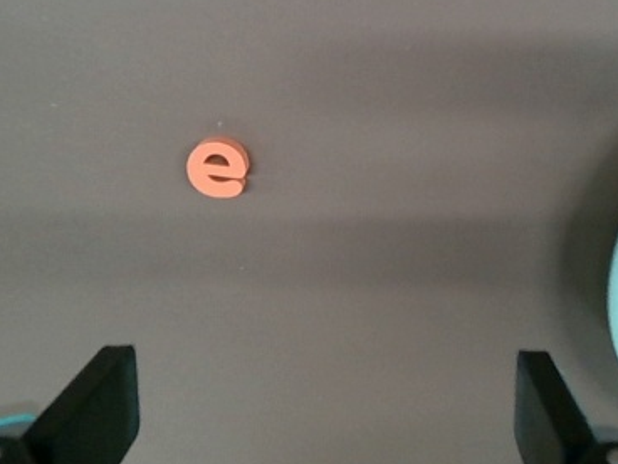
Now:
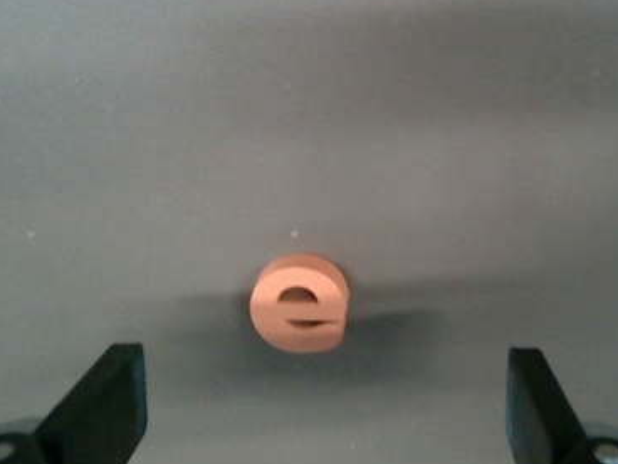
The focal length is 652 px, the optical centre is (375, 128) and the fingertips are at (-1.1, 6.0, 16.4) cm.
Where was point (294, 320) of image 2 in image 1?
[213, 175]
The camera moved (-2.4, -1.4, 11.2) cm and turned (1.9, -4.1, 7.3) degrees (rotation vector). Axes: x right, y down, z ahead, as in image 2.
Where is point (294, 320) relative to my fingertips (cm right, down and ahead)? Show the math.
Match in image 1: (213, 175)
Lens distortion: small
With the camera's turn undone = (213, 175) rotated by (-1.9, 4.1, -7.3) degrees = (270, 213)
Shift in y = 213 - 320 = -107 px
Pixels from centre = 213 - 128 = 85 px
Depth = (focal length × move down - pixels from centre × move ahead) / shift = (652 × (-1.4) - 85 × 11.2) / (-107) = (-912.8 - 952) / (-107) = -1864.8 / (-107) = 17.4 cm
Right of the camera = (x - centre x) × depth / focal length = (294 - 375) × 17.4 / 652 = -2.2 cm
Down from the camera = (y - centre y) × depth / focal length = (320 - 128) × 17.4 / 652 = 5.1 cm
Offset = (right, down, depth) - fingertips = (-2.2, 5.1, 17.4) - (-1.1, 6.0, 16.4) = (-1.1, -0.9, 1.0) cm
If I closed now, would that point be between the fingertips? maybe
